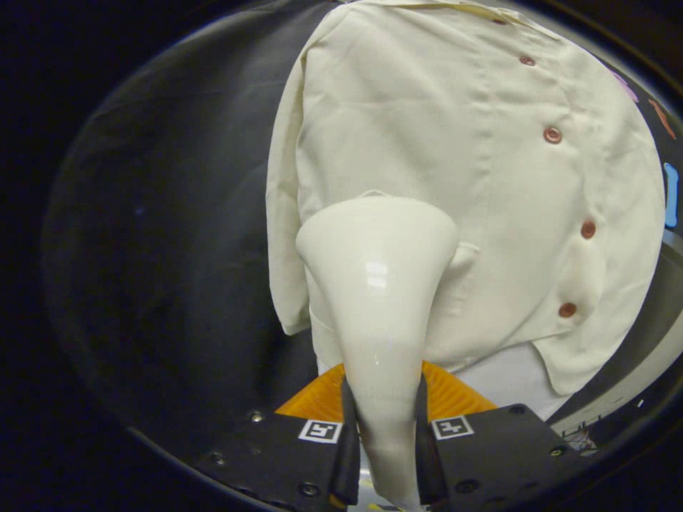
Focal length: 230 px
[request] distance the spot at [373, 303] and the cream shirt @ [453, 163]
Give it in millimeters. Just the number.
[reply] 110
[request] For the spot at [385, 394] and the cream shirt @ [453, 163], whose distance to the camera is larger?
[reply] cream shirt @ [453, 163]
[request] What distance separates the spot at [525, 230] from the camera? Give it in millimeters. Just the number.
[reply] 112
